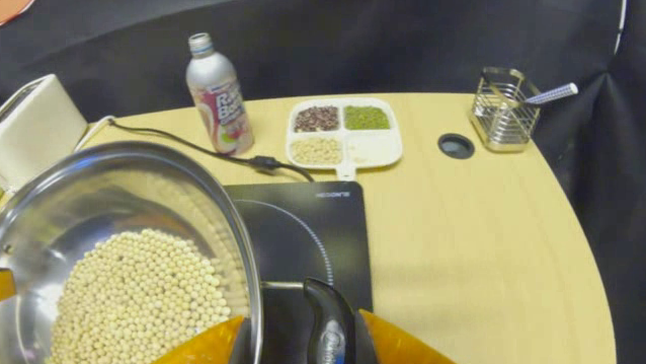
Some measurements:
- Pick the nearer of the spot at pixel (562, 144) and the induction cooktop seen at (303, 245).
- The induction cooktop seen at (303, 245).
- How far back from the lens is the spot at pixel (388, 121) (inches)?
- 18.2 in.
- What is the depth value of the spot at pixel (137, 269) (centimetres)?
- 21.6 cm.
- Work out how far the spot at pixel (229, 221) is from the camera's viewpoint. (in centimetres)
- 16.8 cm.
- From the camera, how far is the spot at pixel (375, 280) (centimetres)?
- 30.0 cm.
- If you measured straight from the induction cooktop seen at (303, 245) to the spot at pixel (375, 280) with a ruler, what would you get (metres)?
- 0.082 m.
